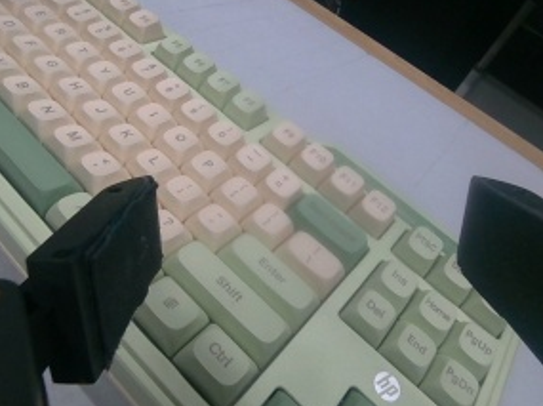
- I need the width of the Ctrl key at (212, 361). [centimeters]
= 2.1
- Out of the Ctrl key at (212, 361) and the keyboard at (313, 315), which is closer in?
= Ctrl key
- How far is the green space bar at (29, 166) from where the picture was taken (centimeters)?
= 15.3
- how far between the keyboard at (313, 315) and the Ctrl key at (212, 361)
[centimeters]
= 4.5
